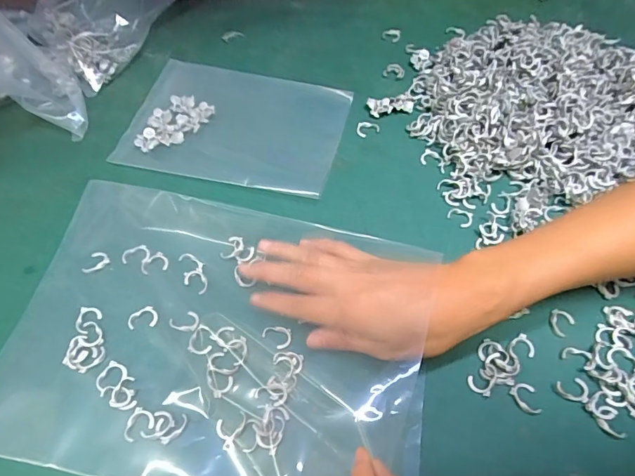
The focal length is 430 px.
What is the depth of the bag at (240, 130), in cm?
41.8
